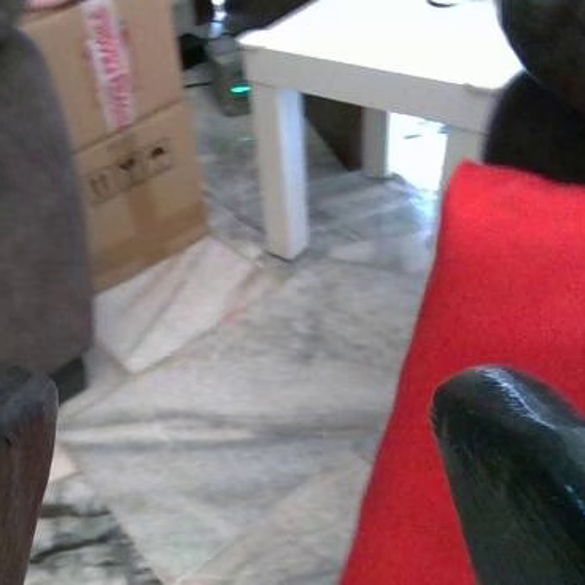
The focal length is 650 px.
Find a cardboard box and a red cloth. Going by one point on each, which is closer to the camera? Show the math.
Cardboard box: pixel (140, 174), depth ≈ 97.4 cm
Red cloth: pixel (571, 285), depth ≈ 31.8 cm
Depths: 31.8 < 97.4
Closer to the camera: red cloth
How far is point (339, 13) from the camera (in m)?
0.833
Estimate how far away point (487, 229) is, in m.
0.365
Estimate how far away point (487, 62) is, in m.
0.664
